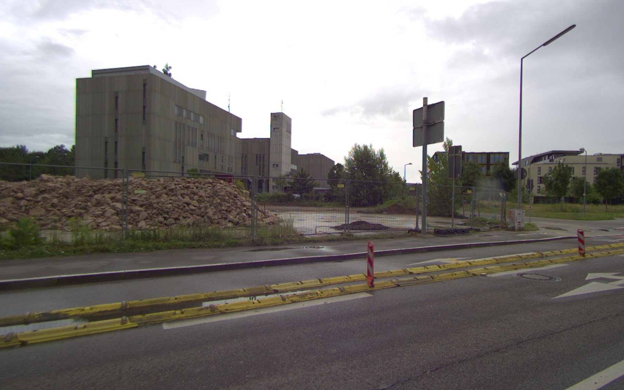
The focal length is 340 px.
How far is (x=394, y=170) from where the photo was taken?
56372mm

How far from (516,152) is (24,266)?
18815 millimetres

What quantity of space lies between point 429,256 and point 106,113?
3010 inches

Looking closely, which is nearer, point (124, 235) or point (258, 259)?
point (258, 259)

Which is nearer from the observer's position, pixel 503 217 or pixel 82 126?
pixel 503 217

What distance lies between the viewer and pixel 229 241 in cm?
983

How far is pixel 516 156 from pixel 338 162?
40.1 m

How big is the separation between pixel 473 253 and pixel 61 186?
17.1 meters

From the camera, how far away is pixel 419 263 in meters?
7.91

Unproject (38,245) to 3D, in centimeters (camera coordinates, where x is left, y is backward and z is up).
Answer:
(623, -802, -110)

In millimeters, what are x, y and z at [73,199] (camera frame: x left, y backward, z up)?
(10459, -15379, -188)

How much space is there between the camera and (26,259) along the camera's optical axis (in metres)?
7.36

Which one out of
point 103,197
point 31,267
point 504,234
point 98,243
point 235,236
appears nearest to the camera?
point 31,267

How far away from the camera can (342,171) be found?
1960 inches

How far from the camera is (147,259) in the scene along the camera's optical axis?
7.54 meters

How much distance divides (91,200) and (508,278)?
52.4 ft

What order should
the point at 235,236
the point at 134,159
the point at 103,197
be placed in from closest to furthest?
1. the point at 235,236
2. the point at 103,197
3. the point at 134,159

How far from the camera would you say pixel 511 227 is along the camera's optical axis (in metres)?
16.1

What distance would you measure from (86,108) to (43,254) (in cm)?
7582

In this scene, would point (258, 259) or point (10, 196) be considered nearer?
point (258, 259)

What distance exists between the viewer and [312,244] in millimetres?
11182

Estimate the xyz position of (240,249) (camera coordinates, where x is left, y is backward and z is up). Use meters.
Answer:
(1.84, -8.94, -1.37)

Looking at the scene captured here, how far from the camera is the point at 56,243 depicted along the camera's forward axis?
823 cm
